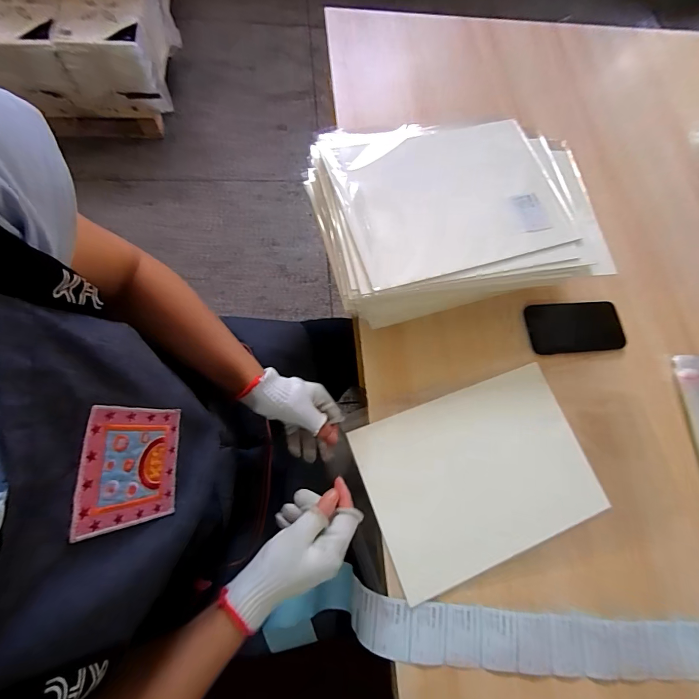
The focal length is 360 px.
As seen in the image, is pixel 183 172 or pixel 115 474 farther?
pixel 183 172

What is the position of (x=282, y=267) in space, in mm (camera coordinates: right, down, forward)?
(-257, -315, 1380)

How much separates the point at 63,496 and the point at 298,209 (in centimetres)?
137.7

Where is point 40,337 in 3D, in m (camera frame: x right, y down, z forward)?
(-0.171, -0.007, 0.199)

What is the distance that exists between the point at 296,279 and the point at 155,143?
2.699ft

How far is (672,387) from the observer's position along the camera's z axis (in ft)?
1.739

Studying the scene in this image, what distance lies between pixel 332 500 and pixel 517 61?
864 millimetres

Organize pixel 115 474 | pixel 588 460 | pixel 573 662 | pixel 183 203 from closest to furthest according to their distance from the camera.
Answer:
pixel 115 474 → pixel 573 662 → pixel 588 460 → pixel 183 203

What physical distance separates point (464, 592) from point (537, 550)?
0.348ft

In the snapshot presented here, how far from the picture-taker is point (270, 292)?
1359mm

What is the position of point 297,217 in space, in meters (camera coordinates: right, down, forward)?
(-0.205, -0.522, 1.425)

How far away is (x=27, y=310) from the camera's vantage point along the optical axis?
195 millimetres

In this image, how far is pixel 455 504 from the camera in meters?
0.469

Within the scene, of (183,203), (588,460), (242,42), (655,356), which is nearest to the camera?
(588,460)

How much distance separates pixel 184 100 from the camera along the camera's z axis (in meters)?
1.491

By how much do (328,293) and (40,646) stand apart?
124.5cm

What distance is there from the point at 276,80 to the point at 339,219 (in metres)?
1.566

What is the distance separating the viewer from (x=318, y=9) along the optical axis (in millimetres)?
1581

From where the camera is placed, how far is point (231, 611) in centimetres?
31.7

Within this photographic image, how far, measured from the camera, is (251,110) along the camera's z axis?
1545 millimetres

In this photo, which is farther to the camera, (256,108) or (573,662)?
(256,108)

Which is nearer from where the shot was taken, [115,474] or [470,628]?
[115,474]

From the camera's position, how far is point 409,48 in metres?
0.704
